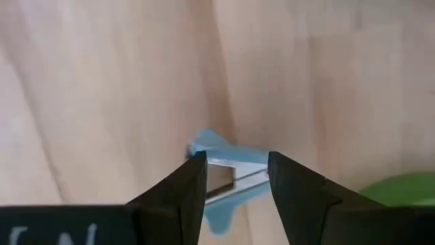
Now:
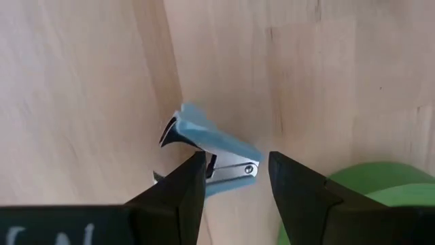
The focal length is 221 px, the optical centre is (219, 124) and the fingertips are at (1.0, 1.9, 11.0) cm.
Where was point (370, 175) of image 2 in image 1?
[423, 184]
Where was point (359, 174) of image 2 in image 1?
[410, 183]
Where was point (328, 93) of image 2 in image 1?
[371, 99]
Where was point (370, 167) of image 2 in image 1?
[424, 176]
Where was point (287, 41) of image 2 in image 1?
[327, 49]
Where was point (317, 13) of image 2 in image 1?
[359, 20]
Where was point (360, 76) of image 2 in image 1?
[407, 81]
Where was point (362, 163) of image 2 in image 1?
[415, 172]
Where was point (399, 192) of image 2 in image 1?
out of view
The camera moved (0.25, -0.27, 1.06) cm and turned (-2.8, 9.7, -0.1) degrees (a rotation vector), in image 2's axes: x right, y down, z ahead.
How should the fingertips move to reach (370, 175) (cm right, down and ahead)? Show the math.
In image 1: (423, 184)
Lens distortion: small
Corrected for the turn = (423, 184) rotated by (2.8, -9.7, 0.1) degrees = (361, 166)
Shift in x = 361 - 370 = -9 px, too small to triangulate
Estimated depth ≈ 12.1 cm
Right of the camera = (x - centre x) × depth / focal length = (370 - 219) × 12.1 / 221 = 8.3 cm
Down from the camera = (y - centre y) × depth / focal length = (175 - 124) × 12.1 / 221 = 2.8 cm
Offset = (right, down, depth) - fingertips = (8.3, 2.8, 12.1) - (1.0, 1.9, 11.0) = (7.3, 0.9, 1.1) cm
If I closed now, would that point be between the fingertips? no
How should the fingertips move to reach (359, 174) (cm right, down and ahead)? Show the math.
In image 1: (410, 183)
Lens distortion: small
Corrected for the turn = (410, 183) rotated by (2.8, -9.7, 0.1) degrees = (351, 166)
Shift in x = 351 - 359 = -8 px, too small to triangulate
Estimated depth ≈ 12.5 cm
Right of the camera = (x - centre x) × depth / focal length = (359 - 219) × 12.5 / 221 = 7.9 cm
Down from the camera = (y - centre y) × depth / focal length = (174 - 124) × 12.5 / 221 = 2.8 cm
Offset = (right, down, depth) - fingertips = (7.9, 2.8, 12.5) - (1.0, 1.9, 11.0) = (6.9, 0.9, 1.5) cm
If I closed now, would that point be between the fingertips? no
